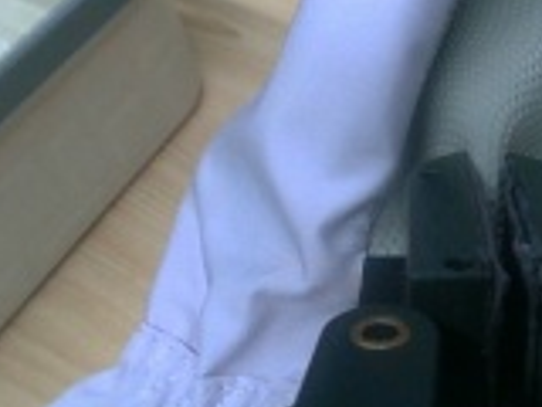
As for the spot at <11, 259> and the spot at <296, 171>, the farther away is the spot at <11, 259>.
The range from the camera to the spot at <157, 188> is 31.4 centimetres.
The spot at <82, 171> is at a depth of 28.9 centimetres.
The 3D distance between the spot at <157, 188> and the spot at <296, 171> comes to 19.6 centimetres.
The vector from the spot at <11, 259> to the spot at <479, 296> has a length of 23.3 centimetres.
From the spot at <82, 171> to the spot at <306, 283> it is 17.4 centimetres.
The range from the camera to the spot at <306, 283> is 13.4 centimetres.
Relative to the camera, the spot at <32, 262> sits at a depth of 28.9 centimetres.
